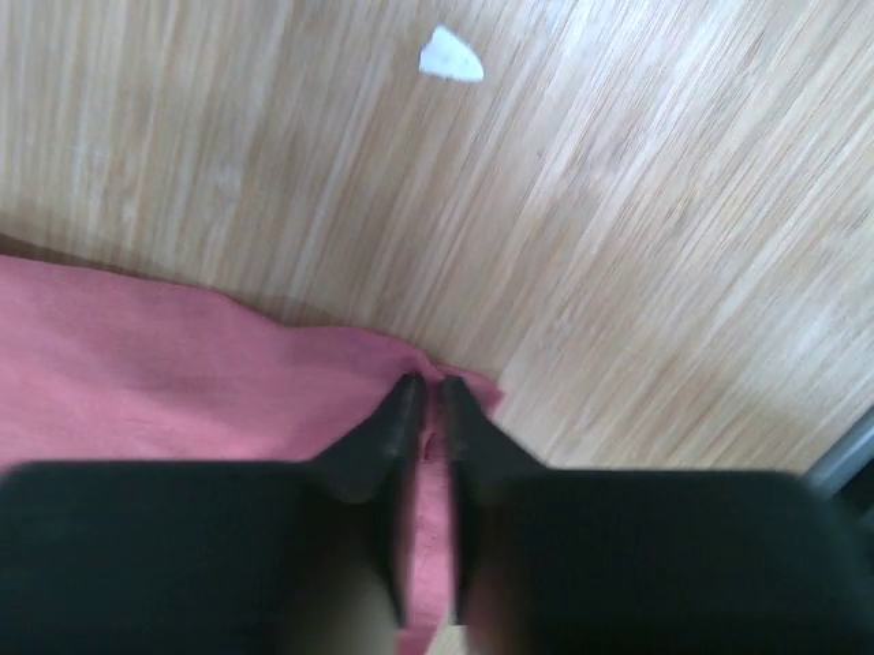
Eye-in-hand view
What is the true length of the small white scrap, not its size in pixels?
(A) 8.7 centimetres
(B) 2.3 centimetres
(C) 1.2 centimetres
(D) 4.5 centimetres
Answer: (C)
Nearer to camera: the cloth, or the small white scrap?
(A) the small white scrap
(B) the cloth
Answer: (A)
